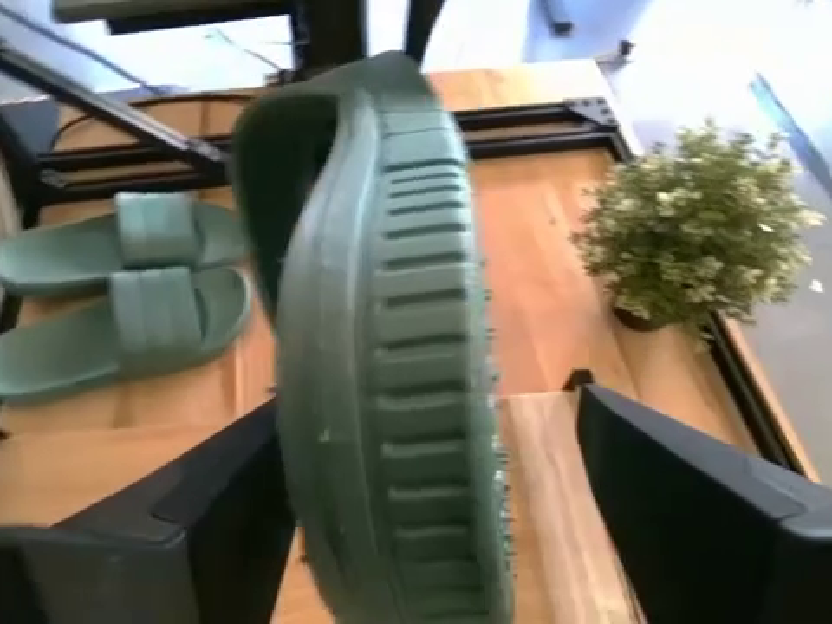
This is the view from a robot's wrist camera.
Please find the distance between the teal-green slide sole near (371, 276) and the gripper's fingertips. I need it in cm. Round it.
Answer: 5
